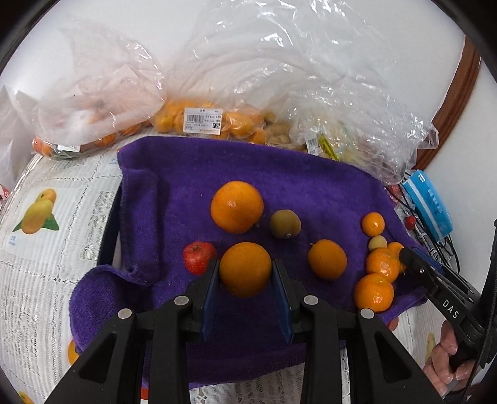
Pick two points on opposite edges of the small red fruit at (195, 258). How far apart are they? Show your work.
Physical size: about 2.4 cm
Endpoints: (187, 269), (208, 242)
Apparent size = sqrt((208 - 187)^2 + (269 - 242)^2) = 34 px
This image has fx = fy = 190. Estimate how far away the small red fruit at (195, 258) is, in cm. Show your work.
Depth = focal length * physical size / apparent size = 190 * 2.4 / 34 = 13.4 cm
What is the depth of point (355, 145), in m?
0.235
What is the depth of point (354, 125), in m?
0.209
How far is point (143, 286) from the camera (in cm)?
11.0
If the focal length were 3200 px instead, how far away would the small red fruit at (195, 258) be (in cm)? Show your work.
Depth = focal length * physical size / apparent size = 3200 * 2.4 / 34 = 225.9 cm
